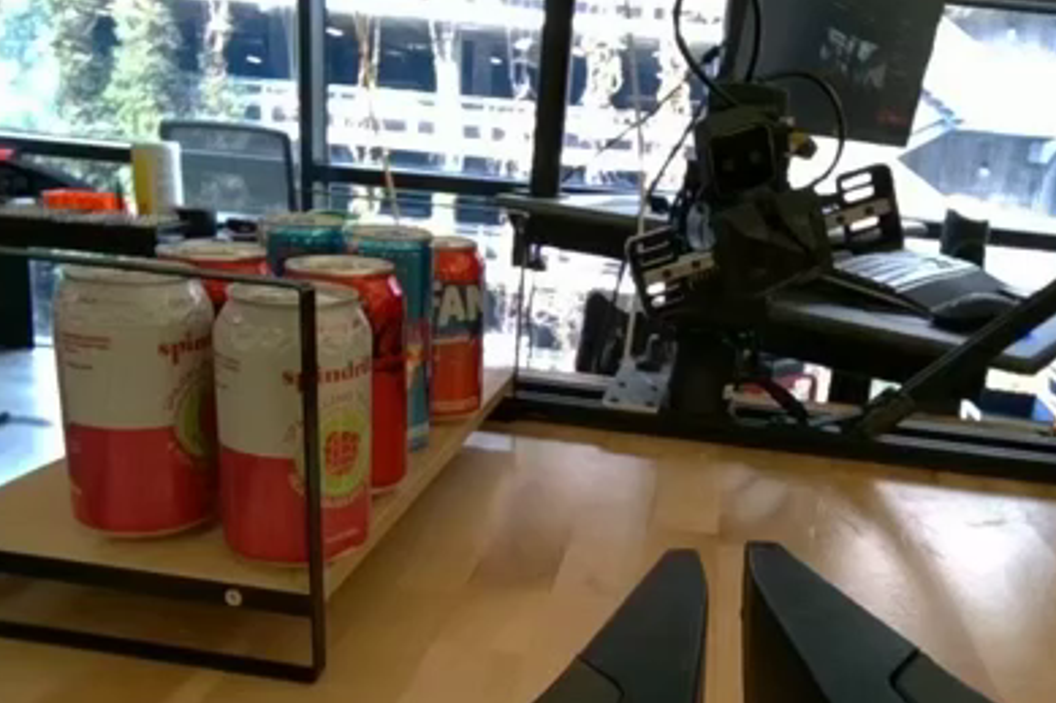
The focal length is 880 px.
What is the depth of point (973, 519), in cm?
65.0
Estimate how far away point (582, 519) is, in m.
0.587
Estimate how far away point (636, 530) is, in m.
0.580
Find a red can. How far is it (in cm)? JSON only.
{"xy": [460, 272], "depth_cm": 57.5}
